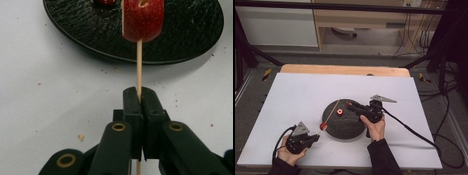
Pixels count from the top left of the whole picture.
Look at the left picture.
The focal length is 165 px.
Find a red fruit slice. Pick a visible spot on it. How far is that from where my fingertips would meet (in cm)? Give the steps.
Where the fingertips would meet: pixel (134, 102), depth ≈ 11.4 cm
Red fruit slice: pixel (143, 19), depth ≈ 8.7 cm
Ahead = object depth - fingertip depth = 8.7 - 11.4 = -2.7 cm
Right of the fingertips ≈ 0.2 cm
Down from the fingertips ≈ -4.6 cm
Straight-line distance = √(ahead² + right² + down²) = √((-2.7)² + 0.2² + (-4.6)²) = 5.3 cm
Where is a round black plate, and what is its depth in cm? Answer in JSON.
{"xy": [187, 30], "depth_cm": 18.5}
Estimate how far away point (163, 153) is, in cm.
7.3
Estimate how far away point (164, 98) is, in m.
0.15
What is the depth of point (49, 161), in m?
0.06
